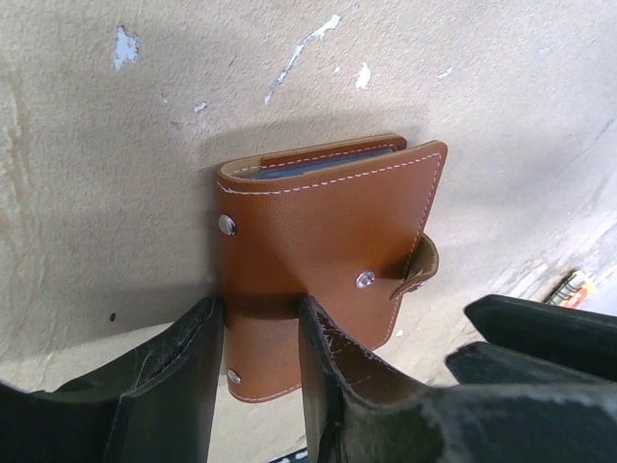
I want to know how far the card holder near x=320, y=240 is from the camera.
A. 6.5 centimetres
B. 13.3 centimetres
B.
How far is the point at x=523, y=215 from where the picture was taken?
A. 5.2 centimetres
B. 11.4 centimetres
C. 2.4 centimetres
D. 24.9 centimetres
D.
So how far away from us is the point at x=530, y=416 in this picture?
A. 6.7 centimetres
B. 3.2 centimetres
B.
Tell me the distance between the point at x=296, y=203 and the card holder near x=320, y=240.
2.0 centimetres
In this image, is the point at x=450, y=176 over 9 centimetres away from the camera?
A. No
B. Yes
B.
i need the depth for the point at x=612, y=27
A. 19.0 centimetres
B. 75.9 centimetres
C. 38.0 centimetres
A.
